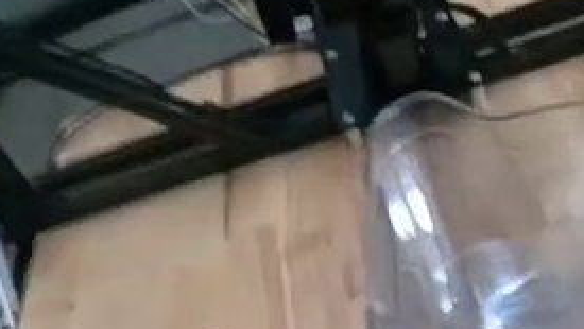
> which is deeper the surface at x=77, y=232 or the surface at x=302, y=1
surface at x=302, y=1
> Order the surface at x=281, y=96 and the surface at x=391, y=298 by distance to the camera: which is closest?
surface at x=391, y=298
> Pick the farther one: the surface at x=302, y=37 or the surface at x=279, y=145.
surface at x=302, y=37
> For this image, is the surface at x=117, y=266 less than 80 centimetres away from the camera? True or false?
True
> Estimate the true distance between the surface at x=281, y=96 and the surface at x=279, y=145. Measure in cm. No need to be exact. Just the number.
6
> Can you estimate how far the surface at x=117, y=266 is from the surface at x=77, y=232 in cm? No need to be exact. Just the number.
8
